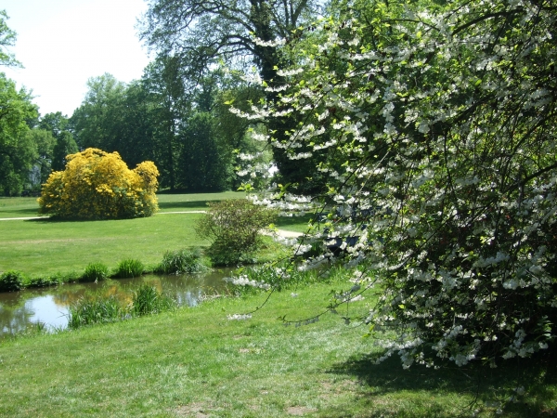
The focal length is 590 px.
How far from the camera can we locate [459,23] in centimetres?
445

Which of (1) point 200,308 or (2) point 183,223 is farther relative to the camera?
(2) point 183,223

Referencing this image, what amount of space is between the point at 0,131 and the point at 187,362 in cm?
3710

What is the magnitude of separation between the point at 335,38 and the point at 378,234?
5.05 feet

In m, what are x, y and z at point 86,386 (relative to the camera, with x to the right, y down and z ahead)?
(-2.17, 2.01, 6.66)

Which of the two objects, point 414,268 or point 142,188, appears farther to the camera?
point 142,188

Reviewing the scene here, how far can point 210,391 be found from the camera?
608cm

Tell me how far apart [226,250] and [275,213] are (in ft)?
6.44

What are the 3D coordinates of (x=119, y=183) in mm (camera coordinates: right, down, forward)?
(-7934, -1272, 29344)

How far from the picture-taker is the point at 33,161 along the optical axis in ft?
203

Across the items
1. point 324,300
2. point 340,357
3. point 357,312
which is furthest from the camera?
point 324,300

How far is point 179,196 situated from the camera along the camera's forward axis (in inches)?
2080

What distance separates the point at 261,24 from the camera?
28.0 m

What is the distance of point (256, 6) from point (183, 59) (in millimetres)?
4725

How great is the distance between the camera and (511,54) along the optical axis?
13.2ft

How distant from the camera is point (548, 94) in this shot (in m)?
3.62

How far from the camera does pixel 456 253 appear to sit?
4.42m

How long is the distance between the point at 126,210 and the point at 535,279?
91.9ft

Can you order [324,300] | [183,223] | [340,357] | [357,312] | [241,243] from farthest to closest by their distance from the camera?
1. [183,223]
2. [241,243]
3. [324,300]
4. [357,312]
5. [340,357]

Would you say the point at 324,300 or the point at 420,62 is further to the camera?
the point at 324,300

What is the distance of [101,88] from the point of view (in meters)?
71.5

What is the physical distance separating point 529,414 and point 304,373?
251 cm

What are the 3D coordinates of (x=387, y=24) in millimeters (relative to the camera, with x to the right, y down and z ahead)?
(969, -1637, 5230)
